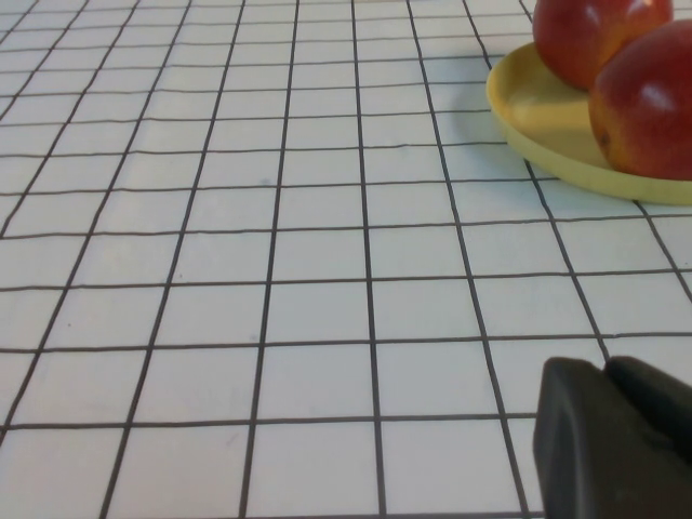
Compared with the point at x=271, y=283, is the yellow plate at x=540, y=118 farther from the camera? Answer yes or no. Yes
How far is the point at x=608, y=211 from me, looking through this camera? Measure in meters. Roughly 0.347 m
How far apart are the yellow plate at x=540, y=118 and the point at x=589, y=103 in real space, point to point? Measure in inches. Roughly 2.4 in
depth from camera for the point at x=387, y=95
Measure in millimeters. Roughly 459 mm
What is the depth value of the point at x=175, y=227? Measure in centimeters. Roughly 35.8 cm
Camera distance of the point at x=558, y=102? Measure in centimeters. Roughly 43.3 cm
